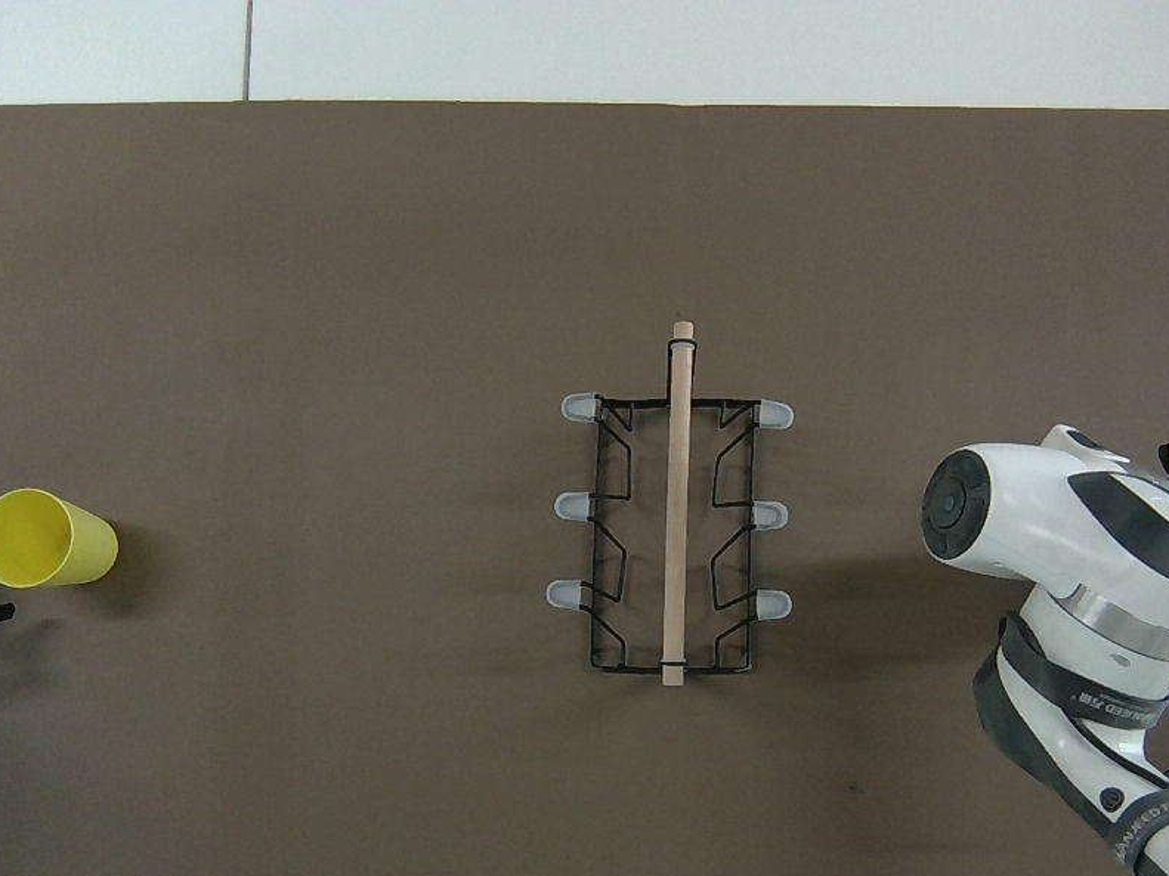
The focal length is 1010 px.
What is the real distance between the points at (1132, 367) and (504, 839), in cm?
66.8
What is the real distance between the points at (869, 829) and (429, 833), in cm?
36.2
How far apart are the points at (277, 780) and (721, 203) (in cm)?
61.9
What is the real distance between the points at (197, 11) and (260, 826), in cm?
72.4
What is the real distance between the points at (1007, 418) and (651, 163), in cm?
38.3
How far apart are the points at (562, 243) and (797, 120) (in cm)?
23.5
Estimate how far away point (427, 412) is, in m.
0.873
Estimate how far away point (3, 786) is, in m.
0.836
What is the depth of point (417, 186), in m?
0.892
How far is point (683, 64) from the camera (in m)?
0.914
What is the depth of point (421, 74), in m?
0.908
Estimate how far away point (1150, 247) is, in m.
0.886
